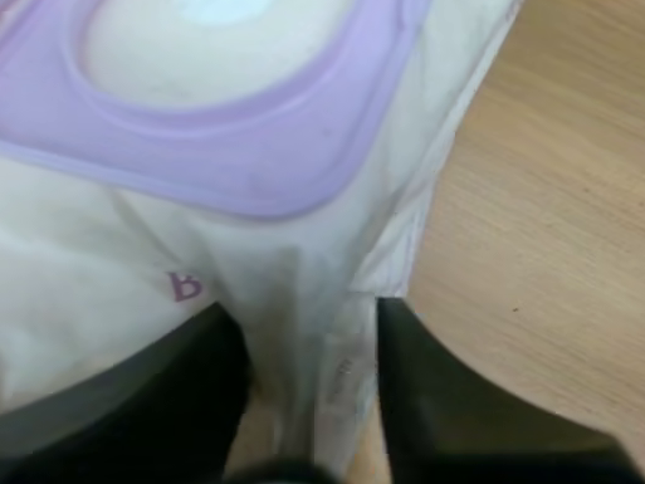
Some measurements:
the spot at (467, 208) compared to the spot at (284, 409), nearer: the spot at (284, 409)
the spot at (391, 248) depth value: 138mm
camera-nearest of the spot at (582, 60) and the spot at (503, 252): the spot at (503, 252)
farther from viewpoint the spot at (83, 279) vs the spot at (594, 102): the spot at (594, 102)
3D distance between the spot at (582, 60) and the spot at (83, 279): 195mm
